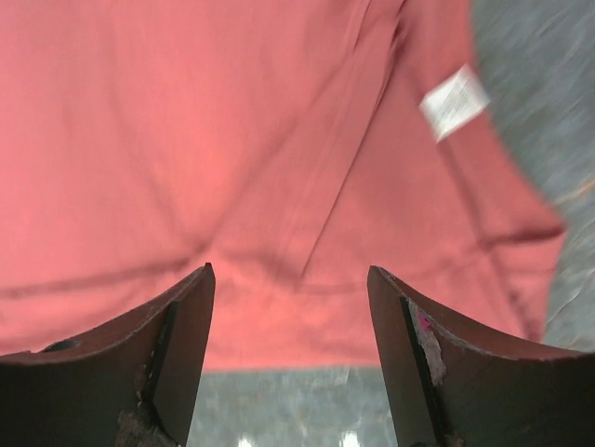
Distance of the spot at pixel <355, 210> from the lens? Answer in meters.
0.248

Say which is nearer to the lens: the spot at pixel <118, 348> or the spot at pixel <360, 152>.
spot at pixel <118, 348>

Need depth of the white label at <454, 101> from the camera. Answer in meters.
0.212

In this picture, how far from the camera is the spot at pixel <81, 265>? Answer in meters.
0.334

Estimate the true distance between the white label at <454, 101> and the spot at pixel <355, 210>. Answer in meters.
0.090

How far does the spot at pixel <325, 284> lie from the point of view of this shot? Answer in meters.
0.265

